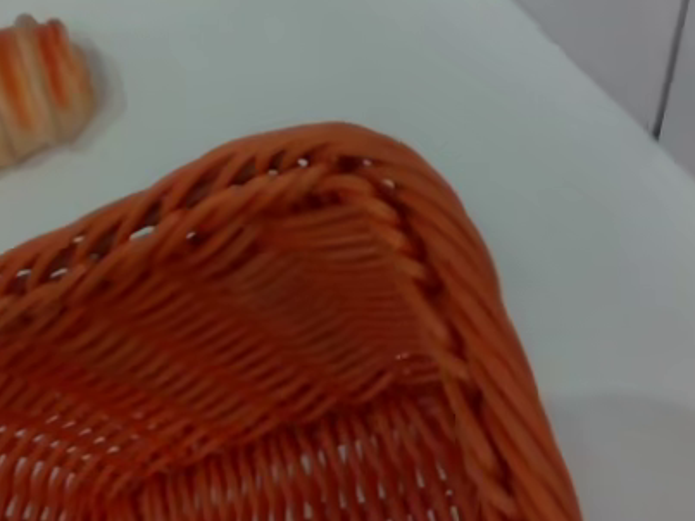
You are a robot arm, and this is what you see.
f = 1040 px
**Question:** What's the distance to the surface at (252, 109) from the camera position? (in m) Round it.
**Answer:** It's roughly 0.45 meters from the lens.

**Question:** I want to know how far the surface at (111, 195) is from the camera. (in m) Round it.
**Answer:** Depth: 0.43 meters.

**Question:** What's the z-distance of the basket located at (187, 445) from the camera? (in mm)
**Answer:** I'd estimate 344 millimeters.

